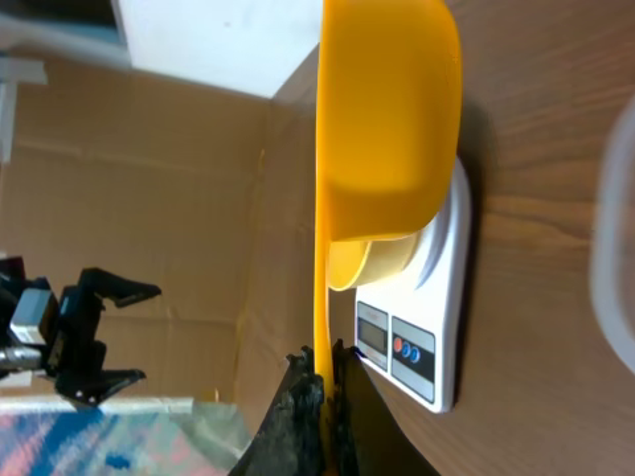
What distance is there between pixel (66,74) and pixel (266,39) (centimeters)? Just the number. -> 54.2
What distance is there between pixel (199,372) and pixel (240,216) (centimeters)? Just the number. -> 41.5
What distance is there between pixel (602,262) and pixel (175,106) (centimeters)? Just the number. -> 107.7
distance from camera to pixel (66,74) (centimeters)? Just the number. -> 100.5
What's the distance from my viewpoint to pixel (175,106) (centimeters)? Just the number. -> 106.9
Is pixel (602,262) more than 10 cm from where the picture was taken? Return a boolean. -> True
